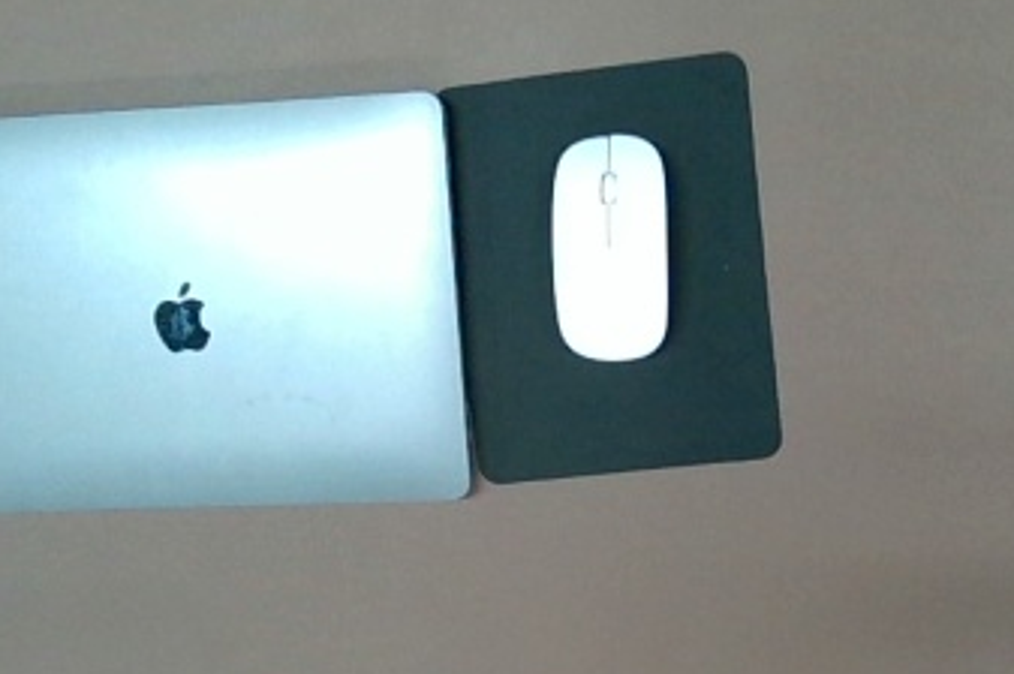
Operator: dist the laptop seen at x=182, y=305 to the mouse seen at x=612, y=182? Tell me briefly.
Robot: Approximately 23.8 centimetres.
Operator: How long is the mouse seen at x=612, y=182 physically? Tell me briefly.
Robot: About 11.6 centimetres.
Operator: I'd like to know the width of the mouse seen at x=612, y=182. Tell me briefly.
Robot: Approximately 5.7 centimetres.
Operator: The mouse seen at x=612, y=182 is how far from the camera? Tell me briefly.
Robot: Approximately 59.1 centimetres.
